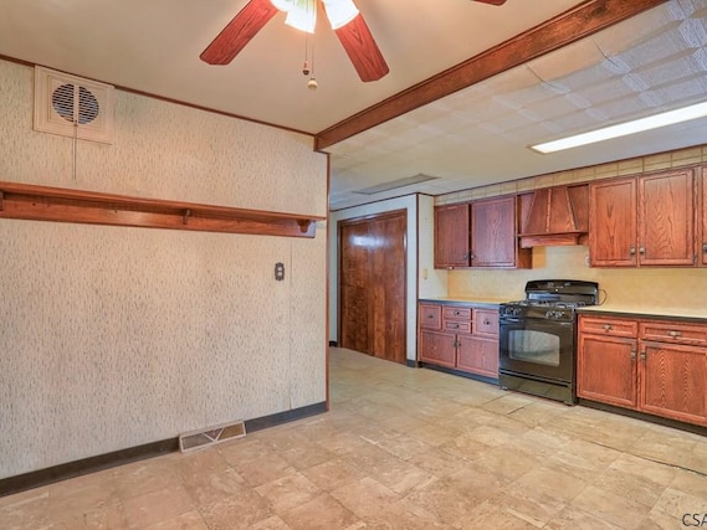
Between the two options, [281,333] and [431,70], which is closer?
[431,70]

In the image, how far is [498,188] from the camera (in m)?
4.76

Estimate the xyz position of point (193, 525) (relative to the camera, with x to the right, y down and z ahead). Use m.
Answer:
(-0.81, 1.32, 1.98)

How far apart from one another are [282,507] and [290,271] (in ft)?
5.88

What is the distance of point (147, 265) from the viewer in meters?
2.72

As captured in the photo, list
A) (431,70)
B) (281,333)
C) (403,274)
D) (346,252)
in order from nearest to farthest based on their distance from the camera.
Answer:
(431,70) < (281,333) < (403,274) < (346,252)

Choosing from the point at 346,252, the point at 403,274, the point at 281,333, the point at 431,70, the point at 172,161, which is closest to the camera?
the point at 431,70

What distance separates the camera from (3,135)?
2294mm

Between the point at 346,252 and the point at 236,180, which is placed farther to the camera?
the point at 346,252

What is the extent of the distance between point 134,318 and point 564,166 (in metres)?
4.14

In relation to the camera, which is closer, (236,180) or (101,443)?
(101,443)

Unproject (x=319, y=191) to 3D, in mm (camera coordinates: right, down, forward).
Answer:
(-305, -673, 3562)

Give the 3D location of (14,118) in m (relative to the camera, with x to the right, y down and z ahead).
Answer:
(-1.98, -0.86, 2.32)

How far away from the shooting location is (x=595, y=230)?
12.7ft

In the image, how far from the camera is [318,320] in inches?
139

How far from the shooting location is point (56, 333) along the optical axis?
7.96 feet

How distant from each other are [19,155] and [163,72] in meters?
0.96

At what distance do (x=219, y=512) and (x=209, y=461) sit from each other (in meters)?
0.62

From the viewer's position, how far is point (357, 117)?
9.77ft

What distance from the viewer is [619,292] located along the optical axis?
3.95 meters

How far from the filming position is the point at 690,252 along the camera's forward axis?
128 inches

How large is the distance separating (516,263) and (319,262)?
8.07ft

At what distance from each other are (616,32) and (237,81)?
82.4 inches
